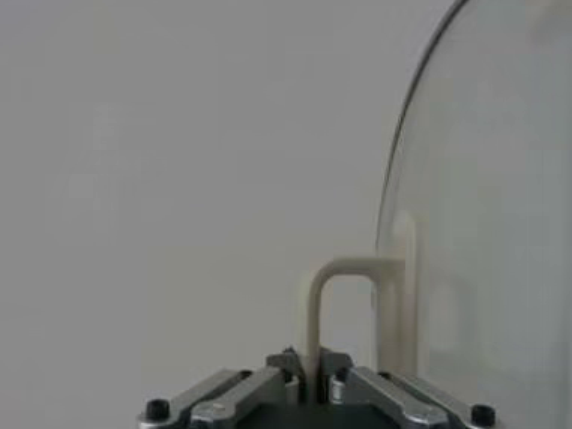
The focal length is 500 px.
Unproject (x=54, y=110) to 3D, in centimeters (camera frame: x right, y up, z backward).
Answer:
(-26.6, 11.9, -57.2)

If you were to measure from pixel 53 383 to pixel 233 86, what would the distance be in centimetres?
41.5

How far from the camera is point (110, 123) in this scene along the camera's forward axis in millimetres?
574

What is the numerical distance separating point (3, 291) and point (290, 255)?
344 millimetres

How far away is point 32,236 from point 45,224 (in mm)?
22

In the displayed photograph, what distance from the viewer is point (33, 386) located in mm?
587

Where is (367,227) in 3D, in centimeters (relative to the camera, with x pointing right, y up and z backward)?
(9.4, -1.5, -57.1)

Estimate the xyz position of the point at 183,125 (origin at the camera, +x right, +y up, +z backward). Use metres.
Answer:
(-0.118, 0.102, -0.575)

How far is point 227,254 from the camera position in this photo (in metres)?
0.58

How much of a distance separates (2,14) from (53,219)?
0.24 meters

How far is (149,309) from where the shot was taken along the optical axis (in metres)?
0.58

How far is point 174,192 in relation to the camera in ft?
1.89

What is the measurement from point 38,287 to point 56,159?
153 millimetres

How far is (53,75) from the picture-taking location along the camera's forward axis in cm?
57.0

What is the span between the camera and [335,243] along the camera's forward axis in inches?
22.54

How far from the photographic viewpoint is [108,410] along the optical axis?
0.58 meters

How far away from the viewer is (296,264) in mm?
573

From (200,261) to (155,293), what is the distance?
0.07 metres
